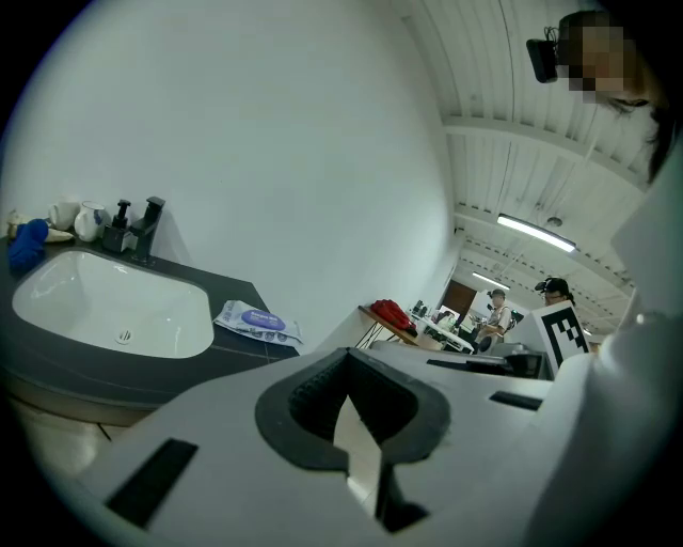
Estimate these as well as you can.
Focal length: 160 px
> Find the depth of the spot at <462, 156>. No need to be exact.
Approximately 161 centimeters
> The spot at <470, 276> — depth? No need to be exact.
Approximately 406 centimeters
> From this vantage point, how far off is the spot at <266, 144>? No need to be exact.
Approximately 45 centimeters
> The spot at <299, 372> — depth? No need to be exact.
Approximately 7 centimeters
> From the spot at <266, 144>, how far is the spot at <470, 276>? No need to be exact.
Approximately 546 centimeters
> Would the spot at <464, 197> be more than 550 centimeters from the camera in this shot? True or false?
False
